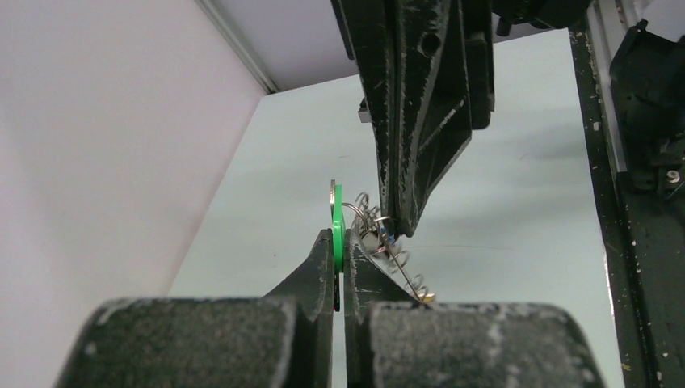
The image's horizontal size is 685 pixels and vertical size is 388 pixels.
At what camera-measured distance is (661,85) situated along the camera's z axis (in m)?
0.355

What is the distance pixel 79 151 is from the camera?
1.815 feet

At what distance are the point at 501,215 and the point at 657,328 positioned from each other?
194 mm

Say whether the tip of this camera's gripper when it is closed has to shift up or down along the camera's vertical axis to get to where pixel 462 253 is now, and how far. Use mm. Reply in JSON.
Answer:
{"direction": "down", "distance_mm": 61}

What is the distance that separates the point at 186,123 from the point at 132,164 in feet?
0.493

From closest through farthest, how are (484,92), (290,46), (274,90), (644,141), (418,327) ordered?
(418,327) < (484,92) < (644,141) < (290,46) < (274,90)

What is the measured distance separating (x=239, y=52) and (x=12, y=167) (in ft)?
1.771

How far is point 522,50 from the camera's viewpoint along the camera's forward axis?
62.8 centimetres

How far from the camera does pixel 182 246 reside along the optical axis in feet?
2.320

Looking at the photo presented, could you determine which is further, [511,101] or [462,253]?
[511,101]

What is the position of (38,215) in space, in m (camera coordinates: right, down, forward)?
(-0.449, 0.031, 0.504)

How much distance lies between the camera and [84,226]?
55.4cm

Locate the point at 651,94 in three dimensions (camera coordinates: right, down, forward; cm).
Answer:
(32.6, -10.7, 36.7)

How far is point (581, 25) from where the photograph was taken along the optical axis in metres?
0.605

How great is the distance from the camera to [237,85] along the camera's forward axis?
864mm

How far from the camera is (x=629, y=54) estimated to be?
1.227ft

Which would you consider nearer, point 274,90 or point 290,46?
point 290,46

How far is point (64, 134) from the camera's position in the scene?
0.537m

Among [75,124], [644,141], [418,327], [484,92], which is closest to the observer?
[418,327]

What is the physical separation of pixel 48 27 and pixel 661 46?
798mm

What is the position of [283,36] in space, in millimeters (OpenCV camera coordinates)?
(-147, -378, 832)

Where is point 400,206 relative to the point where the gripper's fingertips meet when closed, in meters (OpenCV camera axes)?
(0.026, -0.014, 0.003)

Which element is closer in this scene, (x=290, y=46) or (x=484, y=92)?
(x=484, y=92)

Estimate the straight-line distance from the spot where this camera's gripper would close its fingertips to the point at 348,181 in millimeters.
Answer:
483

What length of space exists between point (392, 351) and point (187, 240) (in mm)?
765

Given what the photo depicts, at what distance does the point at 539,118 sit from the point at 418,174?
0.471 m

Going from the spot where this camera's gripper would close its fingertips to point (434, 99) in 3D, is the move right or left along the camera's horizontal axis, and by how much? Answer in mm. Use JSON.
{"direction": "right", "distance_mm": 47}
